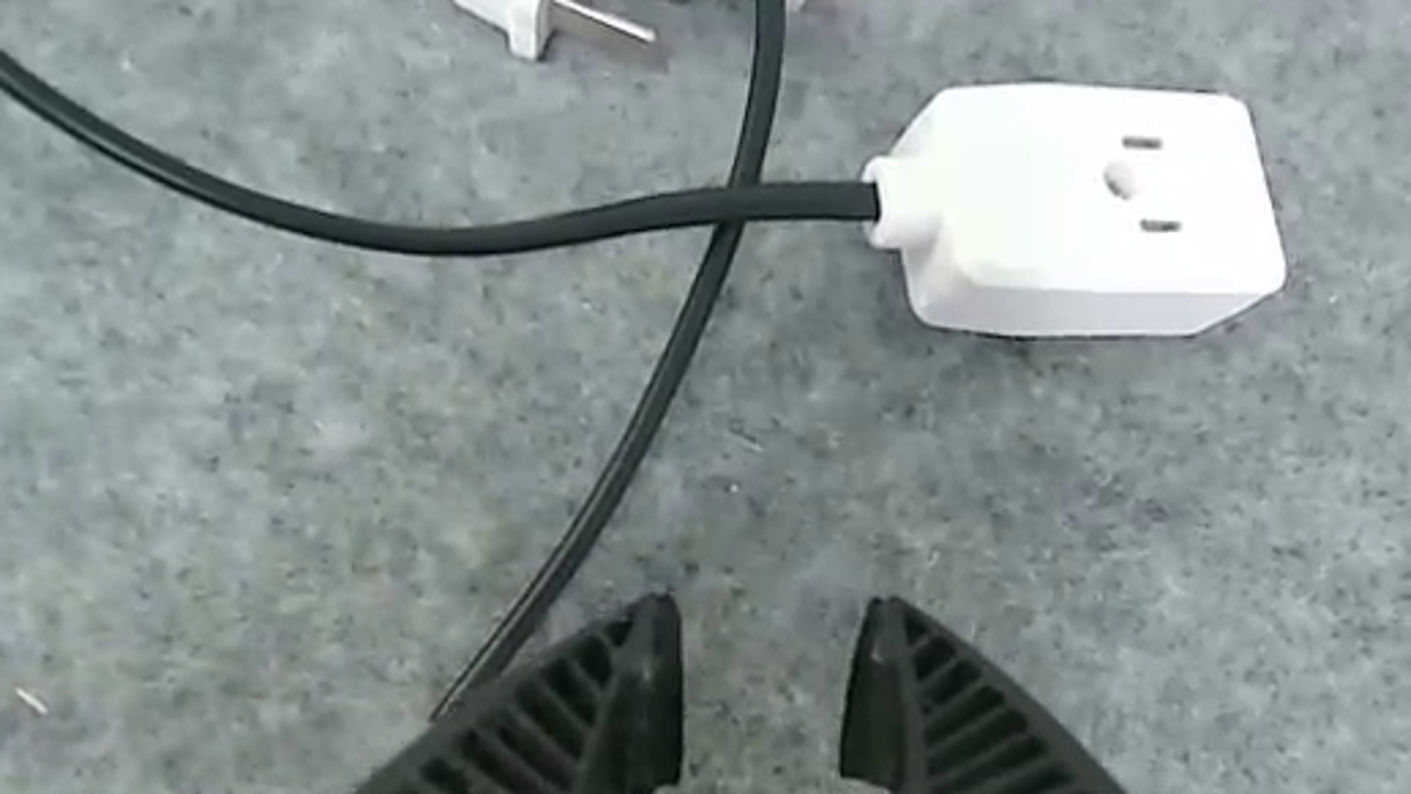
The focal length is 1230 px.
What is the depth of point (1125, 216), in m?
0.160
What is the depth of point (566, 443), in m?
0.161
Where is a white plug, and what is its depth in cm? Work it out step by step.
Pixel: (1046, 208)
Edge pixels: (1075, 88), (1075, 336)
Apparent size = 336 − 88 = 248 px
Real size ≈ 3.3 cm
Distance from the camera = focal length × real size ÷ apparent size = 1230 × 3.3 ÷ 248 = 16.4 cm
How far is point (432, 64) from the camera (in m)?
0.171
